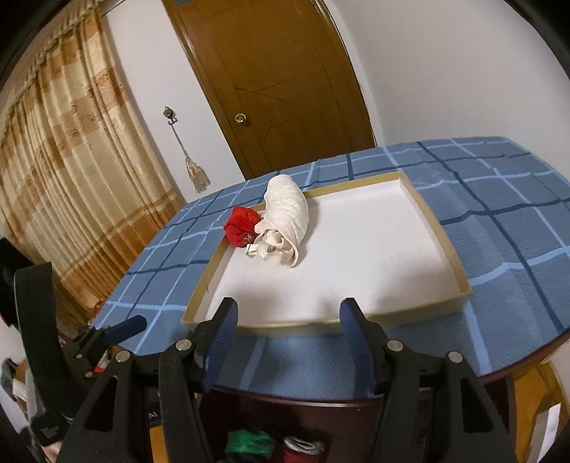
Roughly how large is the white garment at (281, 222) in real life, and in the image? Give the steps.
Real size: about 12.5 cm
Edge pixels: (270, 260), (294, 182)
Apparent size = sqrt((294 - 270)^2 + (260 - 182)^2) = 82 px
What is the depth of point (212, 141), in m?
1.169
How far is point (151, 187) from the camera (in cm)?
110.3
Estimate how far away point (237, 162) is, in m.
1.271
